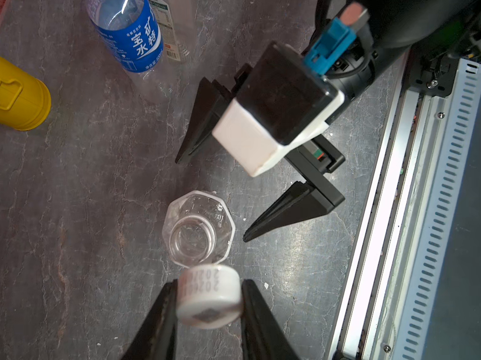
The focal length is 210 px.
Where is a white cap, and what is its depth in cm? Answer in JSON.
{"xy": [210, 292], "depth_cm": 7.8}
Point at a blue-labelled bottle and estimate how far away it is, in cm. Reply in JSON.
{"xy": [119, 9], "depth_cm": 19.7}
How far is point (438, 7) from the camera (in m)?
0.10
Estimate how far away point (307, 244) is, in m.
0.34
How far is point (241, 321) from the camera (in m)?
0.08
